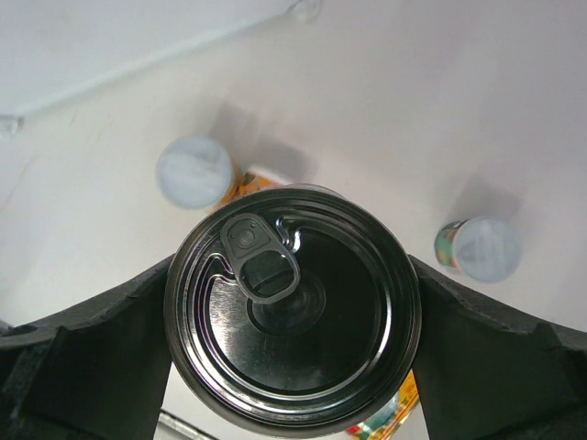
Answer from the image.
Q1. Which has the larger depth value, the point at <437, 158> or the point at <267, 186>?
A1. the point at <437, 158>

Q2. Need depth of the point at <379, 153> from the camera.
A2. 43.7 cm

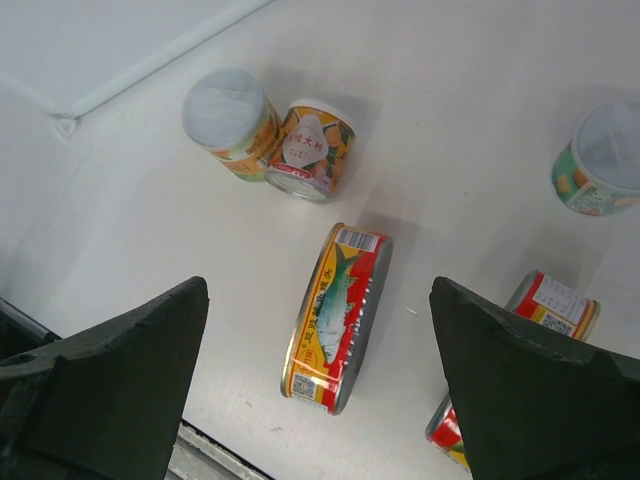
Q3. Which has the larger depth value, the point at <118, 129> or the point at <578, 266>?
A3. the point at <118, 129>

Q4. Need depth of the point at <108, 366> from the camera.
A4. 8.2 cm

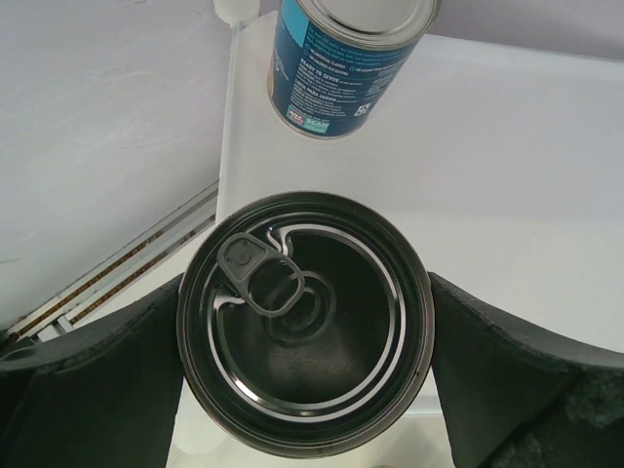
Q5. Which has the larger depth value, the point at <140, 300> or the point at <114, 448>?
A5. the point at <140, 300>

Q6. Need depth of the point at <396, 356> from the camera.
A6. 11.9 cm

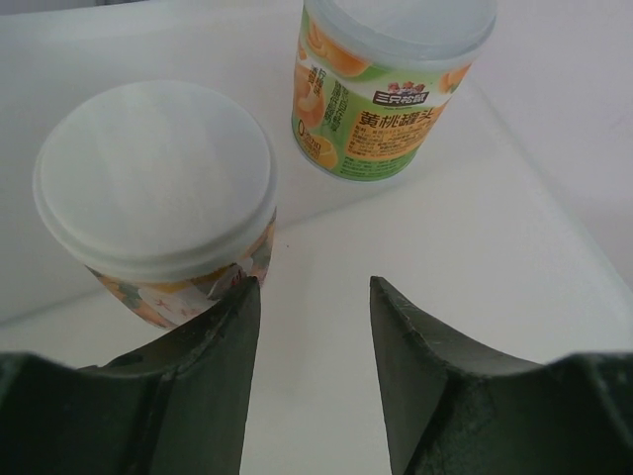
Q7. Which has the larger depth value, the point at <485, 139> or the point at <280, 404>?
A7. the point at <485, 139>

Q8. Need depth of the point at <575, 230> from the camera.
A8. 21.3 cm

